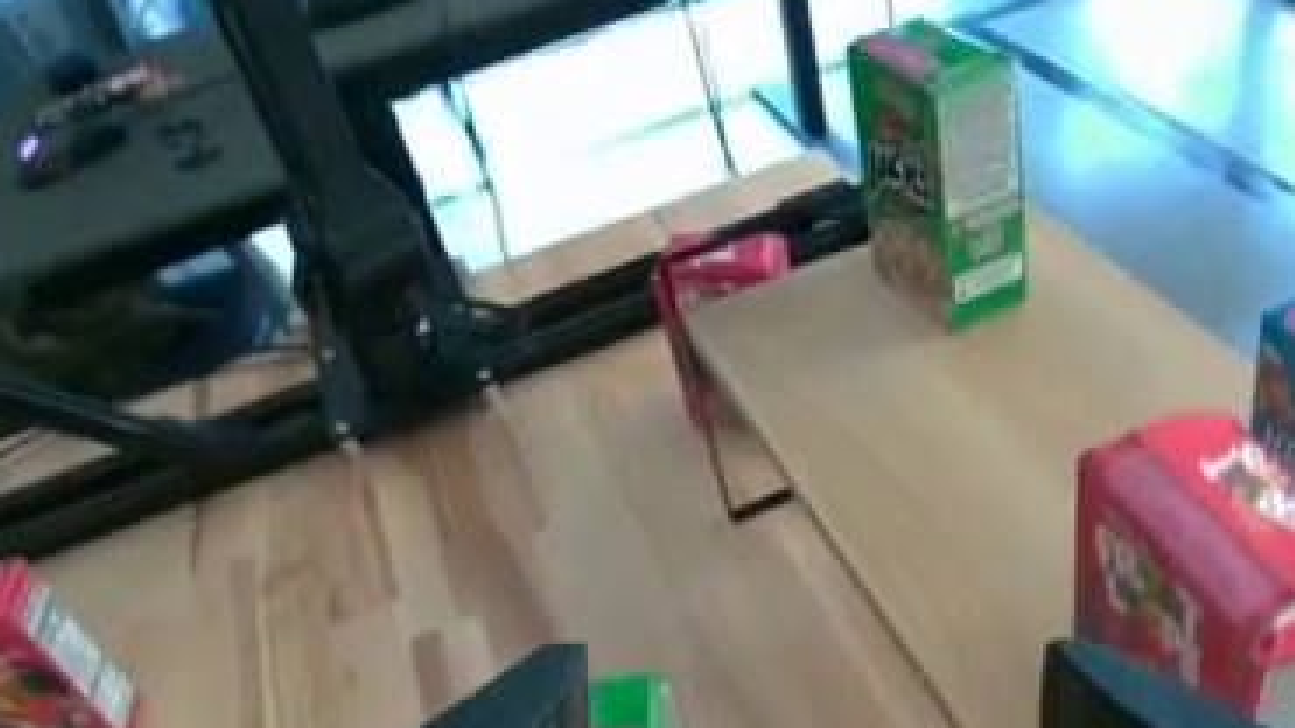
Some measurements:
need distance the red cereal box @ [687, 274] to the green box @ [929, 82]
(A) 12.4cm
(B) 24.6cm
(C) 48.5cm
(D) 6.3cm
B
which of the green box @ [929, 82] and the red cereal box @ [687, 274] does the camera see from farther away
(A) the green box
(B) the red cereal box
B
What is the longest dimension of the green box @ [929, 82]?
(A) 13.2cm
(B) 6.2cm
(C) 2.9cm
A
